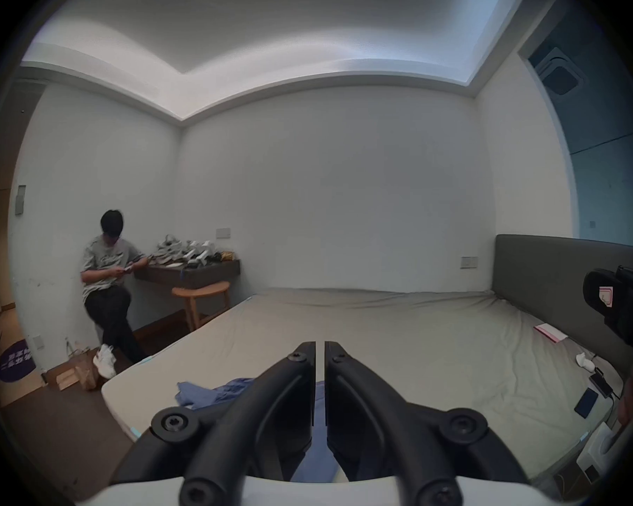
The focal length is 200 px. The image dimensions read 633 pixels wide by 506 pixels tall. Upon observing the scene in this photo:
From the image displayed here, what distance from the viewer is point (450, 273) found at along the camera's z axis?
4.473 feet

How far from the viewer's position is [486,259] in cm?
127.5

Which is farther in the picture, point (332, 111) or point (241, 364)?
point (332, 111)

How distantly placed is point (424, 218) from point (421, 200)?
145mm

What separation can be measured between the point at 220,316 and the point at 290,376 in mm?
1183

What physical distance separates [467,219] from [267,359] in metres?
1.685

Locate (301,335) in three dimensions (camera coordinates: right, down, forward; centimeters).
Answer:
(-7.1, 38.7, 88.3)

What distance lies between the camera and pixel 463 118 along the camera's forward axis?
3.892ft

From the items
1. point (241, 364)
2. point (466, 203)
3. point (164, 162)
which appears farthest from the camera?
point (164, 162)

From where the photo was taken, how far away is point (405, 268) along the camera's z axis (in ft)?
4.747

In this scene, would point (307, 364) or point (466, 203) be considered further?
point (466, 203)

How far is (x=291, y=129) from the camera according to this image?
1530 millimetres

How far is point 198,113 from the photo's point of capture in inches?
62.51

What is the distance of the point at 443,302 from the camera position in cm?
118.4

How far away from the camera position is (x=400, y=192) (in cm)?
140.2

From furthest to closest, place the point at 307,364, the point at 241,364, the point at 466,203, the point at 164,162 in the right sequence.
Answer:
the point at 164,162
the point at 466,203
the point at 241,364
the point at 307,364

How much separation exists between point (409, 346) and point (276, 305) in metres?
0.869

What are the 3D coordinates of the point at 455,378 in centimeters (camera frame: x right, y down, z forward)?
(47.2, 42.6, 47.3)

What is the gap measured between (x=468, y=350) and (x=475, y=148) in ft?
5.381

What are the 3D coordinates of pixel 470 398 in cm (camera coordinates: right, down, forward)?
(46.1, 43.7, 36.5)

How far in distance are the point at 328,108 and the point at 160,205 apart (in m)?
1.947

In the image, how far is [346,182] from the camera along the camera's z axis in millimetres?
1482

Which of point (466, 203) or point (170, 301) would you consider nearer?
point (466, 203)
